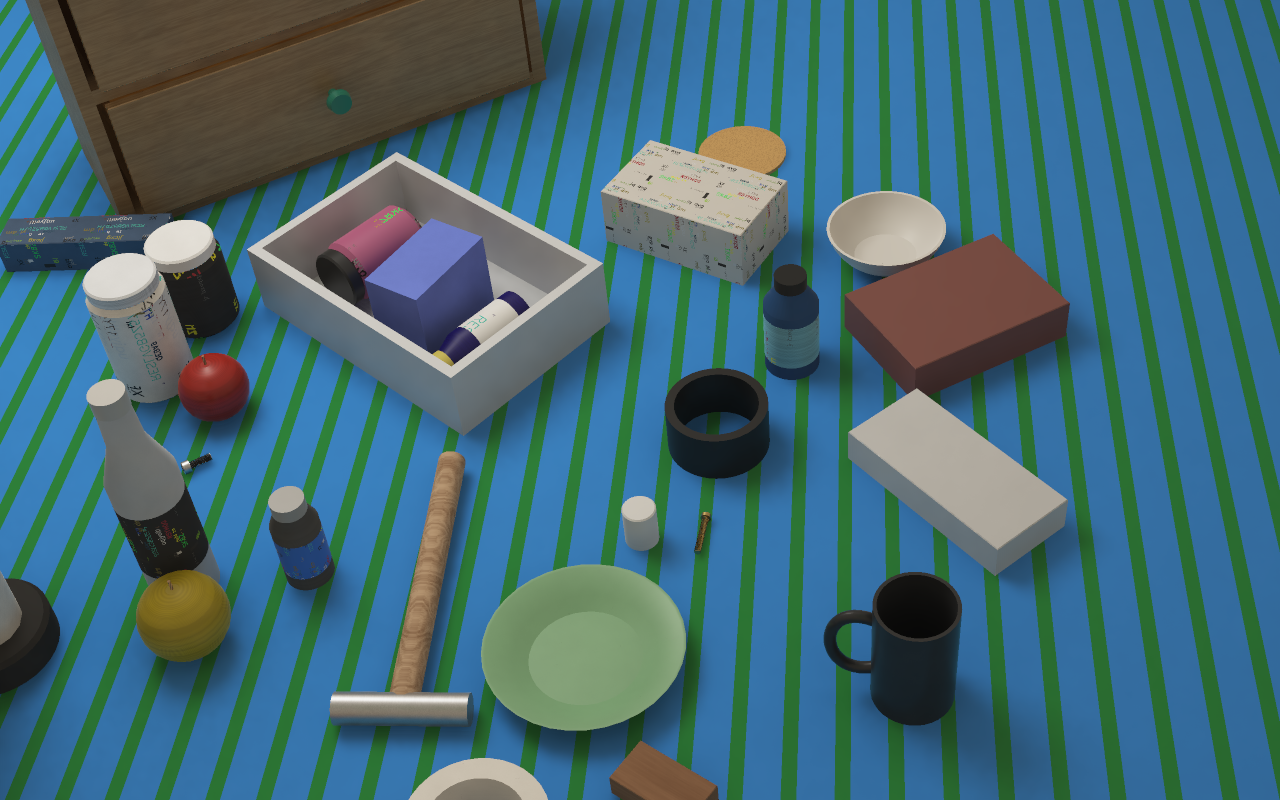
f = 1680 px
Please report the distance between the lens and the coaster at pixel <746, 148>. [meters] Format: JSON
Answer:
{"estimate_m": 1.84}
Which has the larger depth value, point <85, 711> or point <197, 131>? Format: JSON
Answer:
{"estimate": "point <197, 131>"}
How much distance separates the camera from the cylinder at pixel <640, 523>, in meters? Format: JSON
Answer:
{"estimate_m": 1.42}
Checking: how far is the box at pixel <955, 316> from my camera right now, in meters? Format: JSON
Answer:
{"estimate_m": 1.56}
